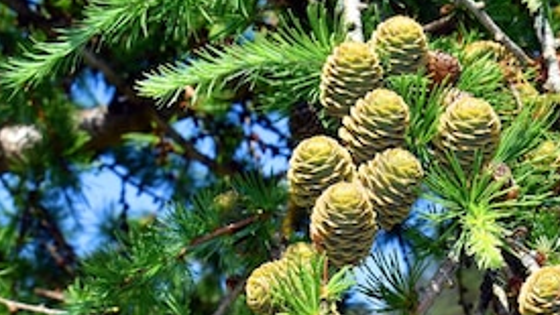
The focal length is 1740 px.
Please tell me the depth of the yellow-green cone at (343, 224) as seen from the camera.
Maybe 65.1 cm.
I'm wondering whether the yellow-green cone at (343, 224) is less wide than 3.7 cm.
Yep.
